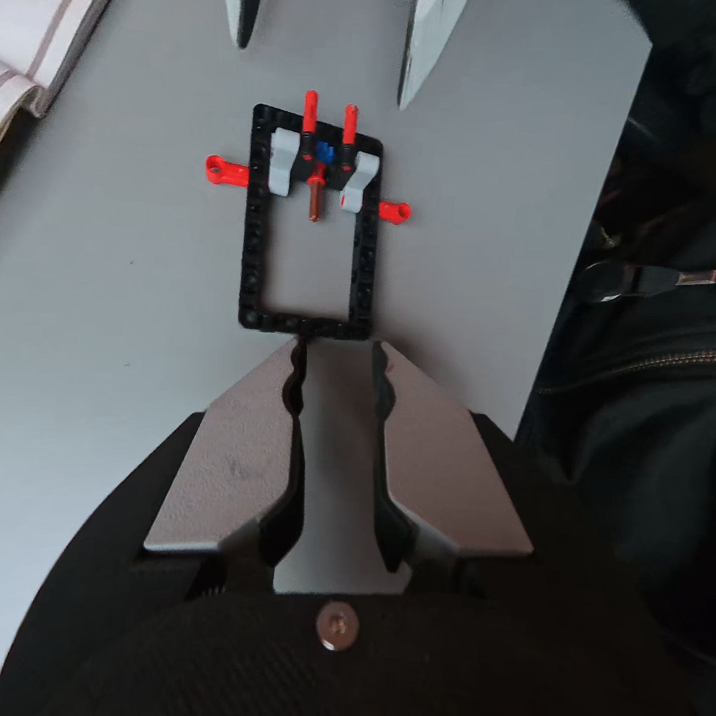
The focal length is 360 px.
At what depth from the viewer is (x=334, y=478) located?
0.16 metres

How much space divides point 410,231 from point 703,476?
0.631ft

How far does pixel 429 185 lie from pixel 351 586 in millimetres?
194

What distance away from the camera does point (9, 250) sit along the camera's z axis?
0.12 meters

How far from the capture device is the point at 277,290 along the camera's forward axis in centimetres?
15.2

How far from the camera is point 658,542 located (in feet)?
0.63

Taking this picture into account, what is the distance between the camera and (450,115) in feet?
0.62

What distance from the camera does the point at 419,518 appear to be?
67 mm

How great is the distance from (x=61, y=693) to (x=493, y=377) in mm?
190

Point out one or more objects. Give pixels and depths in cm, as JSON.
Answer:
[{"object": "grey table", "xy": [100, 318], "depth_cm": 12.7}, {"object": "brown axle", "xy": [314, 201], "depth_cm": 15.1}]

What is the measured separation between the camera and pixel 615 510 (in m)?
0.20

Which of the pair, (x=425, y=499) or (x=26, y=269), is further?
(x=26, y=269)

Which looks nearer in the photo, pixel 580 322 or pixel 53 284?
pixel 53 284

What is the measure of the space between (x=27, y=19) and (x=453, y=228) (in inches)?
7.03

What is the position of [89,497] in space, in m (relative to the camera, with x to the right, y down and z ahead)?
(-0.097, 0.051, 0.122)

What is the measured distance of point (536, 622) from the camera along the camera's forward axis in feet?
0.17

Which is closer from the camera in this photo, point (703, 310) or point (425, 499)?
point (425, 499)

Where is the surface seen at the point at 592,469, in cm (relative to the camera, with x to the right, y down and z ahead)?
(13.5, 6.6, 21.0)
